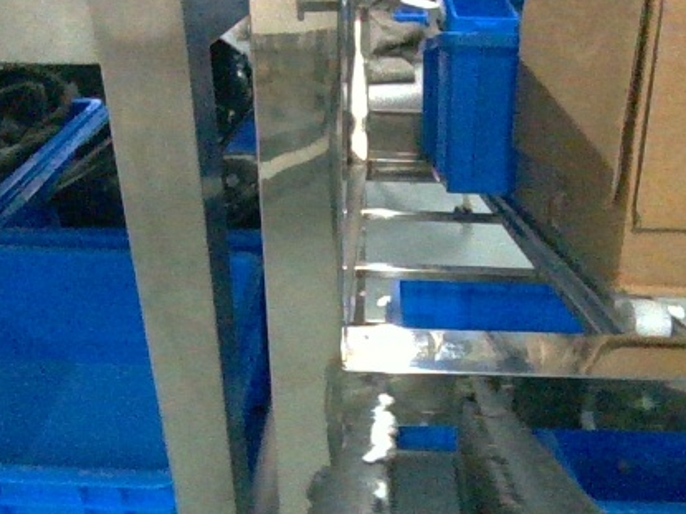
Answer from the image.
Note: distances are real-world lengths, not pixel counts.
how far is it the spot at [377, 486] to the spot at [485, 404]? Roughly 3.6 cm
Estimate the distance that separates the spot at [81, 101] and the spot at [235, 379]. Roughly 82.6 cm
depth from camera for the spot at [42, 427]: Roughly 71.8 cm
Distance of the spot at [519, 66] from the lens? Roughly 67.1 cm
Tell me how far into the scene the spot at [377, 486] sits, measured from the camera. Roughly 7.5 cm
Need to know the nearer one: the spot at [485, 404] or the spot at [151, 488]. The spot at [485, 404]
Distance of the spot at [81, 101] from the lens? Roughly 106.8 cm
